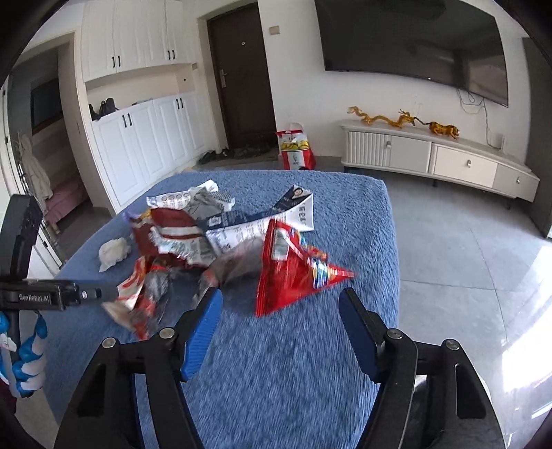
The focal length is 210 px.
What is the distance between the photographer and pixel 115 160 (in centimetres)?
137.2

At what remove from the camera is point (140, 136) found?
1.565 m

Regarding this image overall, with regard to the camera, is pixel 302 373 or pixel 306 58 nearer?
pixel 302 373

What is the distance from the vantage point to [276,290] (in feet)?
0.566

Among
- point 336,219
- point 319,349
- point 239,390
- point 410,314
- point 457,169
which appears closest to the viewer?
point 239,390

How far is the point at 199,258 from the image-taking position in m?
0.219

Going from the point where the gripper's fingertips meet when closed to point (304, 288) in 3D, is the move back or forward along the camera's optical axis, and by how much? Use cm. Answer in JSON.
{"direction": "forward", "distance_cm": 4.9}

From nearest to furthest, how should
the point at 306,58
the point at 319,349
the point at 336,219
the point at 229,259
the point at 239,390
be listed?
the point at 239,390, the point at 319,349, the point at 229,259, the point at 336,219, the point at 306,58

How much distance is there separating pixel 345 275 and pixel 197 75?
9.449 ft

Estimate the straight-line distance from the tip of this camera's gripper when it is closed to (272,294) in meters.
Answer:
0.047

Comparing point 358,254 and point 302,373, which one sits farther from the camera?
point 358,254

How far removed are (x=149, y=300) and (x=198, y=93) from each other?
9.058 ft

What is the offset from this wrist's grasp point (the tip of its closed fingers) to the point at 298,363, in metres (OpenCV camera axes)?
(0.013, 0.064, 0.016)

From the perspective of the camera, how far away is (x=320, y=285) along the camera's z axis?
7.07 inches

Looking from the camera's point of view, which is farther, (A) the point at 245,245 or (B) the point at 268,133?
(B) the point at 268,133

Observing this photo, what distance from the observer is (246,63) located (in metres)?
1.881

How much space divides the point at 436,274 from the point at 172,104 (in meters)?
2.682

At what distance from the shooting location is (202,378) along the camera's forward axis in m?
0.139

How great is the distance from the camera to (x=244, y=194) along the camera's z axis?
386 mm

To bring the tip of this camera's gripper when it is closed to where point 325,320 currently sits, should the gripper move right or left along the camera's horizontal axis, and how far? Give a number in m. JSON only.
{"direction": "right", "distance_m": 0.038}

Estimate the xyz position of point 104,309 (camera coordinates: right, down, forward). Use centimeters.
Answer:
(-23.8, 9.9, 20.0)

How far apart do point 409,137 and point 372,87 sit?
479 millimetres

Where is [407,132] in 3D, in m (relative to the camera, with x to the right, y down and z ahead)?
(0.829, -0.673, 1.093)

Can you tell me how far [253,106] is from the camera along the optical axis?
87.45 inches

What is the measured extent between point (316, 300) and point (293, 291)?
0.099 feet

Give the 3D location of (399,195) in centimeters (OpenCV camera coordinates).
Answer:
(78.7, -26.5, 123.3)
